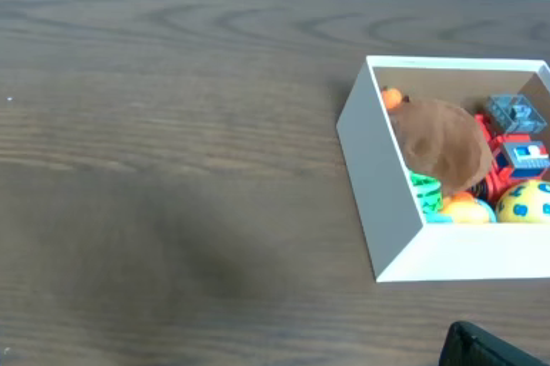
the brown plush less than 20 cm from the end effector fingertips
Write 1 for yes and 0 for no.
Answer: 0
